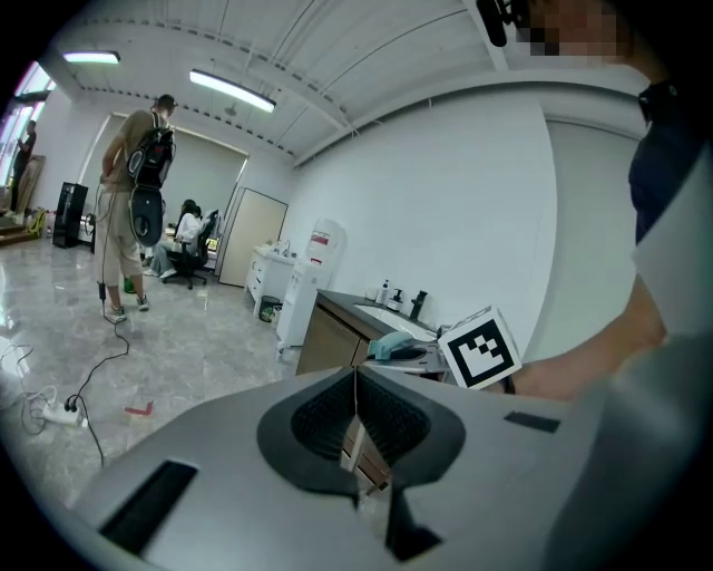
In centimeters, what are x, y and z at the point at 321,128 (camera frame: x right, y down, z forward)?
(-53.5, -249.4, 211.4)

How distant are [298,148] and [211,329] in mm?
3545

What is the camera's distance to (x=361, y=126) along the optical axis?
1.91 metres

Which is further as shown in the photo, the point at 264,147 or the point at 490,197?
the point at 264,147

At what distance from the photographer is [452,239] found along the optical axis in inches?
36.29

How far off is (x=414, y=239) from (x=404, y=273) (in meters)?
0.25

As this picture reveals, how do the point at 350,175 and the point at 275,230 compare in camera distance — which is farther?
the point at 275,230

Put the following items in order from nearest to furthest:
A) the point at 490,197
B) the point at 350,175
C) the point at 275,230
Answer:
the point at 490,197 < the point at 350,175 < the point at 275,230

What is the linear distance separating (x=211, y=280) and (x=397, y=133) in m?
3.57

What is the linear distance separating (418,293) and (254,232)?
3.10 m

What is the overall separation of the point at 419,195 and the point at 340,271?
94.8cm

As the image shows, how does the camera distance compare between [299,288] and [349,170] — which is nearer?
[299,288]

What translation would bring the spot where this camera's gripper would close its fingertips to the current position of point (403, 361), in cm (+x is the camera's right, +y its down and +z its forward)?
(5.5, 4.7, 9.0)

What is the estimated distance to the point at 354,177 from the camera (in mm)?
1736

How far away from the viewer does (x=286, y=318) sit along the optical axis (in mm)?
1586

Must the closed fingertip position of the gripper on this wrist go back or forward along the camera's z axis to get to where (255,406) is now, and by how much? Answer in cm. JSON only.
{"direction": "back", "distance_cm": 4.6}

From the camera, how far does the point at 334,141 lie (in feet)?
7.02

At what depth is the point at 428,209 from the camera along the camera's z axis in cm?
106.4

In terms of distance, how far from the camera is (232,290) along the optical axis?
2.49 metres

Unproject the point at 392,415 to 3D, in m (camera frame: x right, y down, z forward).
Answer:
(0.019, 0.065, 0.070)

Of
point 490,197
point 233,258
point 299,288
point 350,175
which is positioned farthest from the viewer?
point 233,258

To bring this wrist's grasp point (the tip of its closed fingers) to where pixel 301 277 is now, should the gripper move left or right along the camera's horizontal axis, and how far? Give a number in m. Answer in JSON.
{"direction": "left", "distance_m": 0.498}

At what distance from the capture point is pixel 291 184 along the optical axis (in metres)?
3.29

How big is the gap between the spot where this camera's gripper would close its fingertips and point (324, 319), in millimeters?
780

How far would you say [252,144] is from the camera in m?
2.55

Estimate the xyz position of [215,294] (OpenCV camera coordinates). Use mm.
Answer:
(-2040, 163, 2060)

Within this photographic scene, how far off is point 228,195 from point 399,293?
12.171 ft
